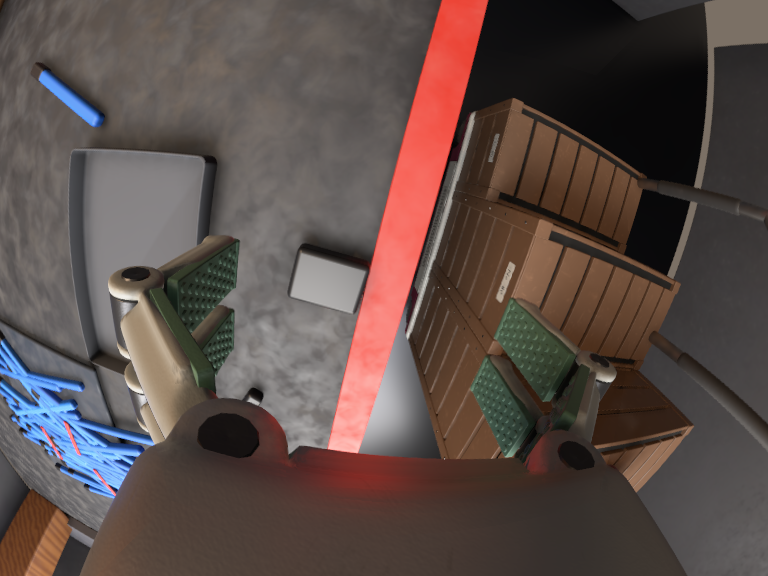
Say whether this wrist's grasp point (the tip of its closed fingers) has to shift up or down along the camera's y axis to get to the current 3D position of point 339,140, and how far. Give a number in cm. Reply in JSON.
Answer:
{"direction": "up", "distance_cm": 16.7}

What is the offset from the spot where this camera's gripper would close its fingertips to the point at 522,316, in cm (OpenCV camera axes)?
(6.1, -0.4, -1.2)

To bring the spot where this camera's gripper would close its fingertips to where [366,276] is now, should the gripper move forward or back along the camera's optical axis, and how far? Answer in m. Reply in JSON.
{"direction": "forward", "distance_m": 0.200}

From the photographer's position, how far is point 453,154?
2.997ft

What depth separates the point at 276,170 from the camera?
30.3cm

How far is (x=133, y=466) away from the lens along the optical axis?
0.079ft

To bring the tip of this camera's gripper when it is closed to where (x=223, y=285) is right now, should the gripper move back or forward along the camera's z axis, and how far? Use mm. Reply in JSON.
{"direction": "back", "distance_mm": 27}

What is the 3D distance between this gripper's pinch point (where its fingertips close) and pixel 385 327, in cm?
24.9

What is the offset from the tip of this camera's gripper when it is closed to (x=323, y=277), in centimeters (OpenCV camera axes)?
(-5.7, -2.6, 19.5)

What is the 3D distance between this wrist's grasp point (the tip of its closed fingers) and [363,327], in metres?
0.247

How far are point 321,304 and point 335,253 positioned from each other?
57 millimetres

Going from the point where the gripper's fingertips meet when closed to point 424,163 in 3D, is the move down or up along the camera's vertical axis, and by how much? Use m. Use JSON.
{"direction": "up", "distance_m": 0.144}

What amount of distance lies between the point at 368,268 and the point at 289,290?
0.289ft

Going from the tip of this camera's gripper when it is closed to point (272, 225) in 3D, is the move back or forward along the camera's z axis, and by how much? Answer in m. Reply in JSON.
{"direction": "forward", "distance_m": 0.196}

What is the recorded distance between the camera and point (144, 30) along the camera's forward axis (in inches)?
8.21

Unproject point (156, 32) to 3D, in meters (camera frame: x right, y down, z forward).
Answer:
(-0.272, -0.305, 0.214)

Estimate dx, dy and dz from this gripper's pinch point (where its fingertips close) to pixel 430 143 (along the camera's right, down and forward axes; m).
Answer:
(0.054, -0.164, 0.170)

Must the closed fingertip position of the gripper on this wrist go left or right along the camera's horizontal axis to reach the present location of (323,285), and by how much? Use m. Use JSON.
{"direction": "left", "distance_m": 0.057}

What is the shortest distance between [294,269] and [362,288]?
0.075m

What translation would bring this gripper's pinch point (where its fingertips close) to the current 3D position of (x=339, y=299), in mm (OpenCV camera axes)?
(-41, -3, 206)
